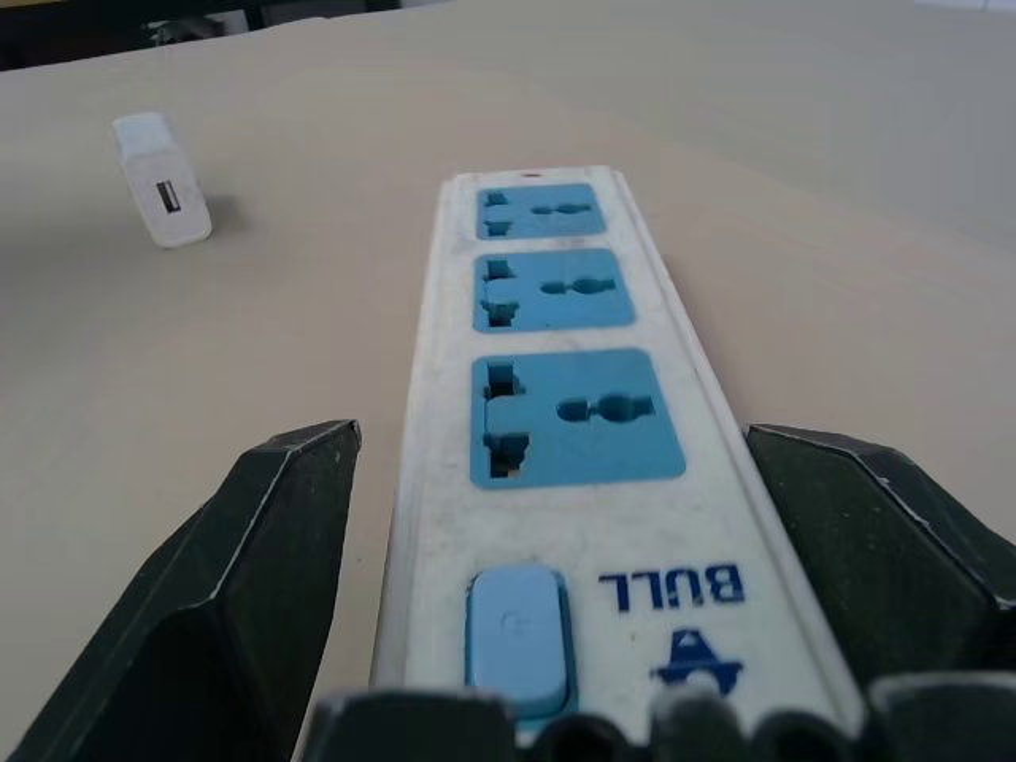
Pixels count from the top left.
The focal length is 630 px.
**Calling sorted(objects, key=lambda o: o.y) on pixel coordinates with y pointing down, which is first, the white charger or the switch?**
the white charger

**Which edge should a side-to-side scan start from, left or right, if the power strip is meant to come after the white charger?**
left

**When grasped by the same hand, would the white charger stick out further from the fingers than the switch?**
yes

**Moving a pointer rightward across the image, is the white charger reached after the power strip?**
no

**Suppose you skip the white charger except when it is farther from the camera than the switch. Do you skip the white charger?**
no

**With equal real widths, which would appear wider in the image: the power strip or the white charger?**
the power strip

